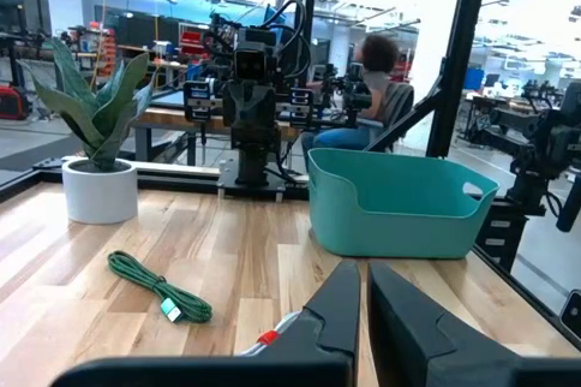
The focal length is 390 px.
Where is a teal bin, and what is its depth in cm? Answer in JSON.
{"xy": [423, 220], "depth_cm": 54.9}
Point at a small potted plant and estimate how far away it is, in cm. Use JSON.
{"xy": [97, 113], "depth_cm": 50.9}
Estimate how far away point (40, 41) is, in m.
4.472
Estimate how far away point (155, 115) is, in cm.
160.1
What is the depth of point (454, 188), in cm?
67.7
